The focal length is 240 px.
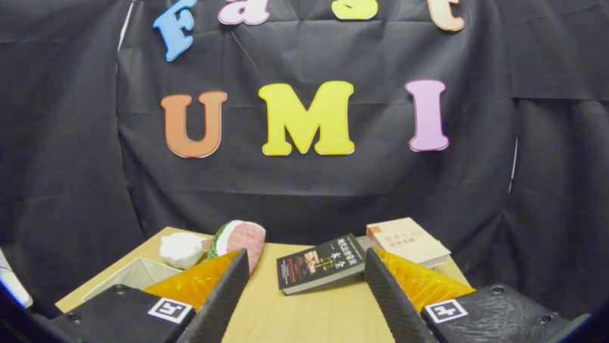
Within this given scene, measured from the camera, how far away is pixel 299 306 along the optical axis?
55.9 cm

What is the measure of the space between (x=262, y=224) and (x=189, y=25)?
1101 mm

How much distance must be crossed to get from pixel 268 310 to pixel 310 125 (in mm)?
732

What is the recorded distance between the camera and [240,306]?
555 millimetres

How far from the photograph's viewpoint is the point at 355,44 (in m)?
0.81

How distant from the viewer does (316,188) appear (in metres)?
0.94

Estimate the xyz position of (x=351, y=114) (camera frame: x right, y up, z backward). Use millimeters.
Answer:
(175, 239, -877)

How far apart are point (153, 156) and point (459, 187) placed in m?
1.37

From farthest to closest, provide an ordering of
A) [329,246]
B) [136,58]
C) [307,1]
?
1. [136,58]
2. [307,1]
3. [329,246]

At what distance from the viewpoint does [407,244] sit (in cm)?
62.4

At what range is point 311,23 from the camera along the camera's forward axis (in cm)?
81.2

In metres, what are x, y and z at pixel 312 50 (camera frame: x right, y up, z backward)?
(0.028, 0.534, -0.838)

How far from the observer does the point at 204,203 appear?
3.332 feet

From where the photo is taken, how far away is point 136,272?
46.0cm

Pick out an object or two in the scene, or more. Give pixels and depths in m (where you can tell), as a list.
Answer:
- watermelon-slice toy (239, 239): 0.715 m
- wooden table (309, 338)
- tan book (407, 240): 0.643 m
- dark book (320, 263): 0.642 m

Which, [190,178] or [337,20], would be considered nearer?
[337,20]

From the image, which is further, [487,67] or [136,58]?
[136,58]

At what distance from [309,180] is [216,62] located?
691mm
